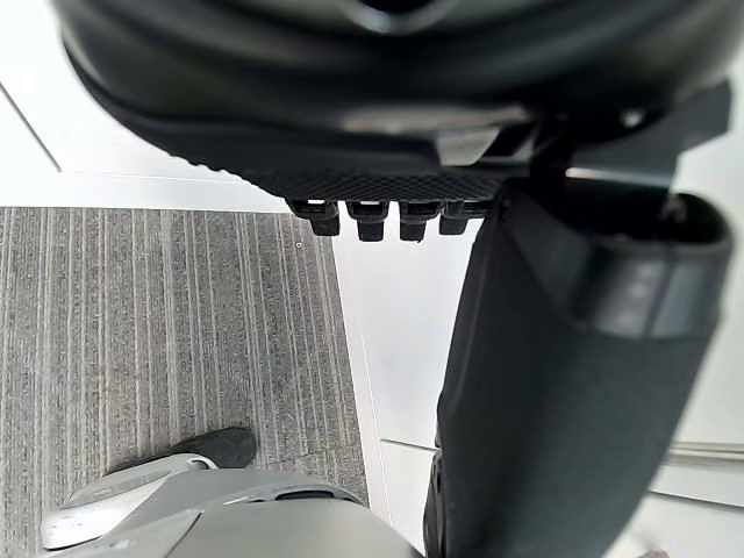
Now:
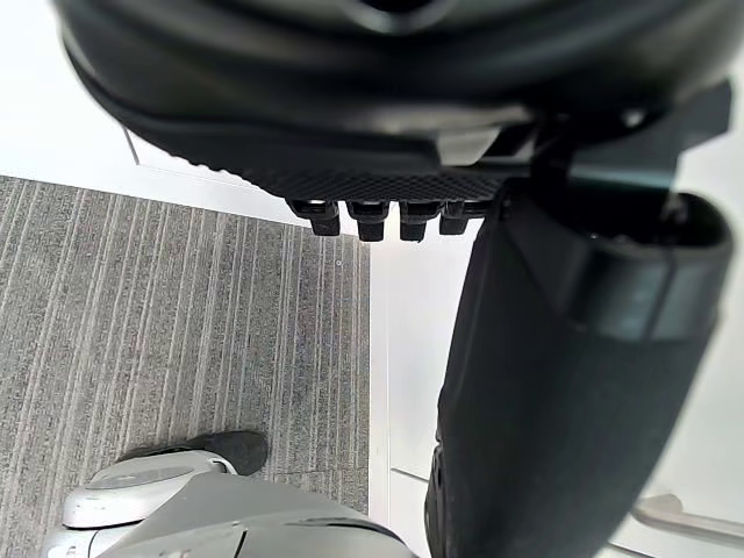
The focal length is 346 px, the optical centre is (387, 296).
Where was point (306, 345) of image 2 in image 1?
[278, 334]
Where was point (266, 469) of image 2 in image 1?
[258, 461]
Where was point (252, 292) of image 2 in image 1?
[212, 288]
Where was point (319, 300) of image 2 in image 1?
[284, 286]
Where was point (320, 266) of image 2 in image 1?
[279, 251]
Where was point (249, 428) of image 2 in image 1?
[233, 424]
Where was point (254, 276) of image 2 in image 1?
[210, 271]
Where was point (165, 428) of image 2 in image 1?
[146, 439]
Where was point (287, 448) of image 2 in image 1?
[276, 437]
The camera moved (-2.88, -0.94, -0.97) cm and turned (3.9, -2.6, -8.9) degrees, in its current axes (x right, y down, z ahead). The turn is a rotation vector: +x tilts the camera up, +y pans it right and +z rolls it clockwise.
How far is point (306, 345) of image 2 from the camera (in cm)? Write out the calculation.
Same point in image 1: (278, 334)
Lens distortion: small
With the camera's turn undone = (278, 334) rotated by (-3.9, 2.6, 8.9) degrees = (288, 341)
Shift in x = 288 - 306 = -18 px
Pixels from centre = 288 - 387 = -99 px
Depth = (focal length * move right - pixels from centre * move ahead) / shift = (346 * (-2.88) - (-99) * (-0.97)) / (-18) = (-996.48 - 96.03) / (-18) = -1092.51 / (-18) = 60.7 cm
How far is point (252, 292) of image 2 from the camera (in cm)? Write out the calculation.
Same point in image 1: (212, 288)
Lens distortion: small
With the camera's turn undone = (212, 288) rotated by (-3.9, 2.6, 8.9) degrees = (233, 286)
Shift in x = 233 - 252 = -19 px
Pixels from centre = 233 - 387 = -154 px
Depth = (focal length * move right - pixels from centre * move ahead) / shift = (346 * (-2.88) - (-154) * (-0.97)) / (-19) = (-996.48 - 149.38) / (-19) = -1145.86 / (-19) = 60.3 cm
